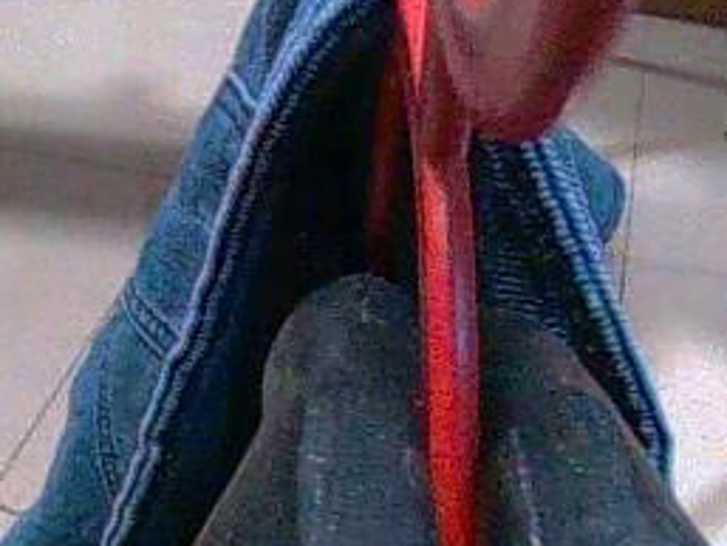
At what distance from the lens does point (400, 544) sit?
0.203 ft

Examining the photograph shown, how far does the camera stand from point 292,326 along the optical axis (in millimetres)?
82

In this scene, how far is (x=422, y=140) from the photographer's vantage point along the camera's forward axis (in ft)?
0.27

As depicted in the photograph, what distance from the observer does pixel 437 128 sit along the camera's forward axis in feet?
0.26

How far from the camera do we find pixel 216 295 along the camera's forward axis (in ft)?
0.39

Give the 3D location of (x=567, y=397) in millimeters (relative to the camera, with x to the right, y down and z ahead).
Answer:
(13, 8, 73)

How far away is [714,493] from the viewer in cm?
112.0

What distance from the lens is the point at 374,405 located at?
70 mm

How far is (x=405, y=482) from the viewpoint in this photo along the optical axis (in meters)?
0.07

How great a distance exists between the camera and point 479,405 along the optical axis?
0.241ft

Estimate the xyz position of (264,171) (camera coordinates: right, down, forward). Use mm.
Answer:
(-10, -10, 110)

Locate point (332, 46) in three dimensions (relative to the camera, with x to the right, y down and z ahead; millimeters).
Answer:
(-3, -20, 101)
